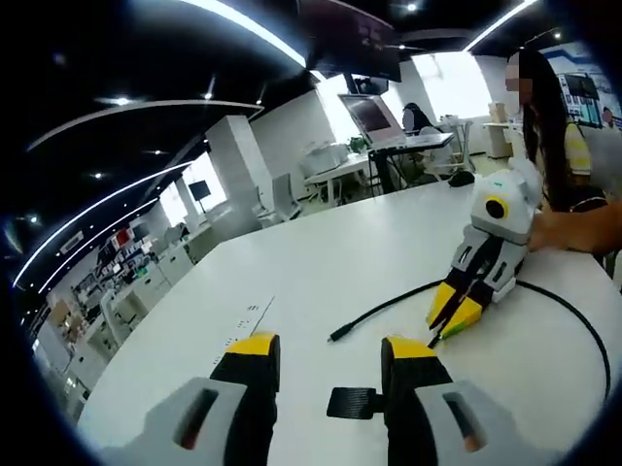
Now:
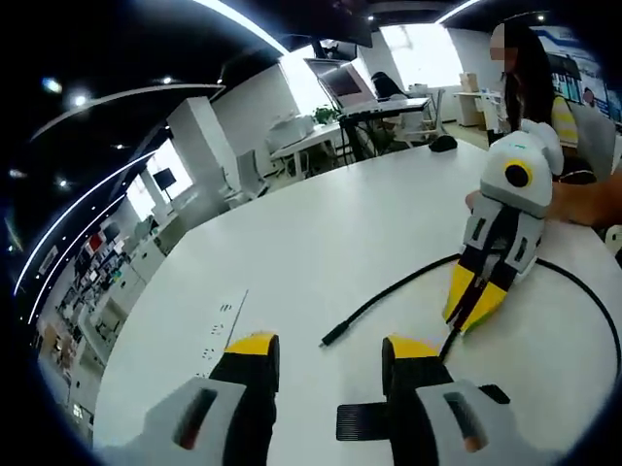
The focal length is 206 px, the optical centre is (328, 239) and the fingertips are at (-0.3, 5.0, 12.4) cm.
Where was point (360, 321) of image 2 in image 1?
[364, 324]
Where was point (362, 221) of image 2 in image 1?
[379, 247]
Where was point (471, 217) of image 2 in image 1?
[461, 245]
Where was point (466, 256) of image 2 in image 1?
[450, 276]
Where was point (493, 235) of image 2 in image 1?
[478, 259]
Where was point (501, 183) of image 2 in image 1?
[484, 215]
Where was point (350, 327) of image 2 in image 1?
[355, 328]
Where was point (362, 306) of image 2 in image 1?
[369, 311]
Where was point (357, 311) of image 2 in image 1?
[363, 315]
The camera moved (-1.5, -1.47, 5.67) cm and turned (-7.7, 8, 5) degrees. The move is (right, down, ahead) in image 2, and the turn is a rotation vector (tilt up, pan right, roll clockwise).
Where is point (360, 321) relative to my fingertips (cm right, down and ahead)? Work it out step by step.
In image 1: (364, 324)
Lens distortion: small
With the camera's turn undone = (364, 324) rotated by (7.7, -8, -5) degrees = (340, 290)
Disparity in y = 290 - 321 = -31 px
Pixels from centre = 290 - 239 = 51 px
Depth = (focal length · move down - pixels from centre · move ahead) / disparity = (206 · (-1.47) - 51 · 5.67) / (-31) = (-302.82 - 289.17) / (-31) = -591.99 / (-31) = 19.1 cm
Right of the camera ≈ 3.2 cm
Down from the camera ≈ 8.1 cm
Offset = (right, down, depth) - fingertips = (3.2, 8.1, 19.1) - (-0.3, 5.0, 12.4) = (3.5, 3.1, 6.7) cm
Between the fingers? no
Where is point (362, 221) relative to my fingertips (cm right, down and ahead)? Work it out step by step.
In image 1: (379, 247)
Lens distortion: too large to triangulate
Depth ≈ 33.8 cm
Right of the camera = (x - centre x) · depth / focal length = (362 - 328) · 33.8 / 206 = 5.6 cm
Down from the camera = (y - centre y) · depth / focal length = (221 - 239) · 33.8 / 206 = -3.0 cm
Offset = (right, down, depth) - fingertips = (5.6, -3.0, 33.8) - (-0.3, 5.0, 12.4) = (5.9, -8.0, 21.4) cm
Between the fingers? no
